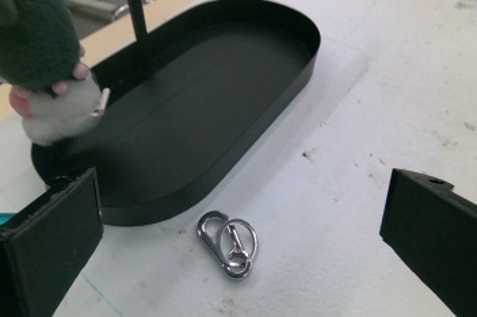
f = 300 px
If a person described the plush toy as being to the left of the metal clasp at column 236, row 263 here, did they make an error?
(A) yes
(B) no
B
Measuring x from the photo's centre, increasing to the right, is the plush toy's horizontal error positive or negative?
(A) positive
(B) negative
B
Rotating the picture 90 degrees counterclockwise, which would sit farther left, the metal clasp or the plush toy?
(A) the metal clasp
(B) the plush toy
B
